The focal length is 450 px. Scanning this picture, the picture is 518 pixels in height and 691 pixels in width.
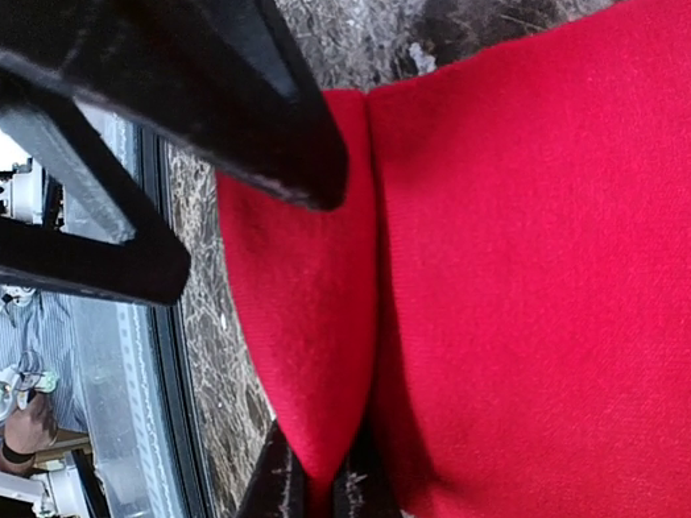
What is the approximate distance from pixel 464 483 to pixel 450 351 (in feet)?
0.074

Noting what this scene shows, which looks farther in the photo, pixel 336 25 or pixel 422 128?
pixel 336 25

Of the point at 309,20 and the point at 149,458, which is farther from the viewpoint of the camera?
the point at 149,458

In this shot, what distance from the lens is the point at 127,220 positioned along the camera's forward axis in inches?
3.19

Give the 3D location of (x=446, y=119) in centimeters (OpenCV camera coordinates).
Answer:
(1.6, -2.1, 6.6)

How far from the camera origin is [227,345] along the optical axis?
145mm

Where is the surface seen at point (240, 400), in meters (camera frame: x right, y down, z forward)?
(-0.034, 0.046, 0.140)

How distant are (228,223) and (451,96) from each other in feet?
0.139

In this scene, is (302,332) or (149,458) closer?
(302,332)

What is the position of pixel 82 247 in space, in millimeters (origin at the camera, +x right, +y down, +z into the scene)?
(-46, -3, 70)

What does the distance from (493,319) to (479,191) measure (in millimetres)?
18

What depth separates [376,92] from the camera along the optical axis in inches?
3.04

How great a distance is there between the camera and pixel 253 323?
0.073 meters

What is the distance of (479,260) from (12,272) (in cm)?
7.2

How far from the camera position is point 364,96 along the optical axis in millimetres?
79

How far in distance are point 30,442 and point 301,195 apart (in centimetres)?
101.7

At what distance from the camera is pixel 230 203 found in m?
0.076

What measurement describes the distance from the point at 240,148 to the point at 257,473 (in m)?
0.044

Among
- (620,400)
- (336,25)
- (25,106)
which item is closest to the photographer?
(620,400)

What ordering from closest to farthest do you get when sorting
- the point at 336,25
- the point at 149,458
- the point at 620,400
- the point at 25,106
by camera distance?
the point at 620,400
the point at 25,106
the point at 336,25
the point at 149,458

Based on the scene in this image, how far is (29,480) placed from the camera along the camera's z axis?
2.418 ft

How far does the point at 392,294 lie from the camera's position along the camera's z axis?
7.6 cm

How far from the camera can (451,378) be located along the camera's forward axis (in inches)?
2.64
